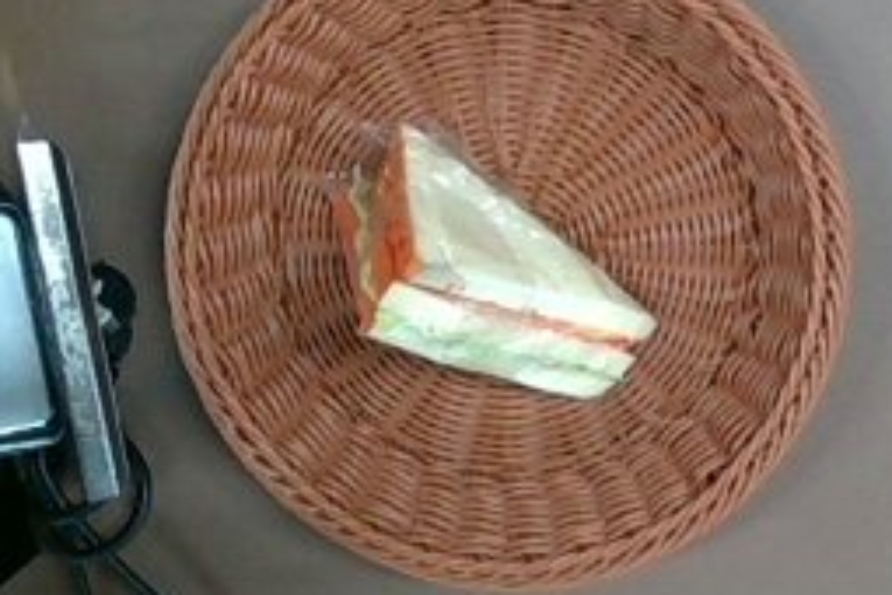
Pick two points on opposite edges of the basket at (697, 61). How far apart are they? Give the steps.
True size ≈ 29.2 cm
Opposite edges: (166, 250), (851, 250)
Size in the image = 851 - 166 = 685 px
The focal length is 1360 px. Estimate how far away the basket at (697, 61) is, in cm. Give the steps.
Distance = focal length * true size / size in the image = 1360 * 29.2 / 685 = 58.0 cm
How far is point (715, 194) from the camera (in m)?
0.613
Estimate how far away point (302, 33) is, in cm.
57.4
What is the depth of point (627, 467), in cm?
62.5
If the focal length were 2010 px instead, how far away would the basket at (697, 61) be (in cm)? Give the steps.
Distance = focal length * true size / size in the image = 2010 * 29.2 / 685 = 85.7 cm
